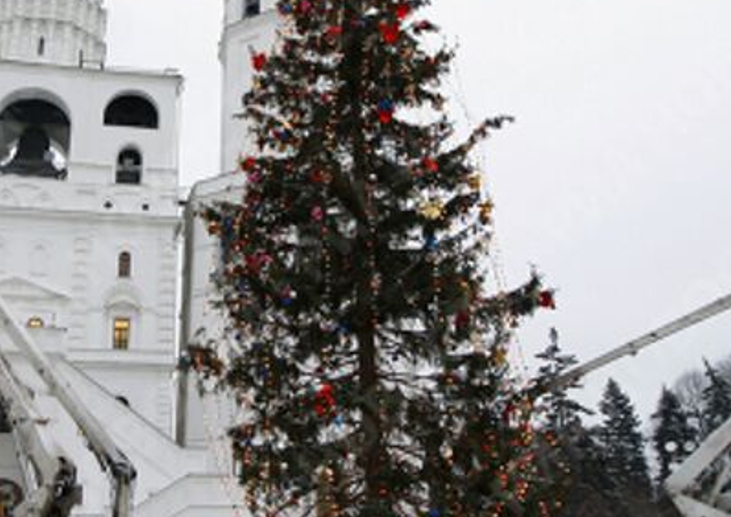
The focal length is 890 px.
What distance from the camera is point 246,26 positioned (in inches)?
1524

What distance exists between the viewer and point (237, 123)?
37.7 metres

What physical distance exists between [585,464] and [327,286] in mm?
33873

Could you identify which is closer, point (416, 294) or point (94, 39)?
point (416, 294)

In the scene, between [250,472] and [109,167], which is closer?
[250,472]

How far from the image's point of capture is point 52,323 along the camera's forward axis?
35.6 m

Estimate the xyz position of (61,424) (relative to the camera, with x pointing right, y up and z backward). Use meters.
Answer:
(-9.97, -5.43, -28.71)

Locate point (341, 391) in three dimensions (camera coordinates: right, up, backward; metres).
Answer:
(-0.39, -2.00, -13.79)

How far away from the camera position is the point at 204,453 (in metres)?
30.3

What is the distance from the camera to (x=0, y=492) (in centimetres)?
3169

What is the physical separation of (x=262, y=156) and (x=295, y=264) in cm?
229

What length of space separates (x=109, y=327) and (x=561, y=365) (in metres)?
23.0

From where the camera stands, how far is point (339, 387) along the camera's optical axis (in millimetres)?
13825

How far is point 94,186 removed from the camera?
3847 centimetres

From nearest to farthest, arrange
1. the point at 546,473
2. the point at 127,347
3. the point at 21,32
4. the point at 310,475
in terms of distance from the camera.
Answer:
the point at 310,475 → the point at 546,473 → the point at 127,347 → the point at 21,32

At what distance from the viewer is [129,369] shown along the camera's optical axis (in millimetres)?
35809

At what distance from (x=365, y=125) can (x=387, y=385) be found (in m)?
4.52

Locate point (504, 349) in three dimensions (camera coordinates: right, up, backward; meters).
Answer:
(2.14, -1.40, -14.50)

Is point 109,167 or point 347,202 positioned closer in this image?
point 347,202

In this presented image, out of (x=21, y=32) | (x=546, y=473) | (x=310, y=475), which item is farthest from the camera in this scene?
(x=21, y=32)

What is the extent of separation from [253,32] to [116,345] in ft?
48.8

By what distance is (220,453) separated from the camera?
28.8 meters

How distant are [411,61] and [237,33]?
1002 inches
